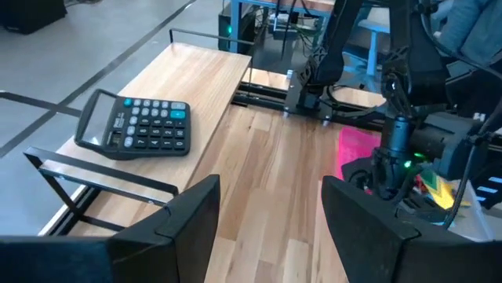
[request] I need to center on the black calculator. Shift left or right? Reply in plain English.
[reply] Left, as far as I can tell.
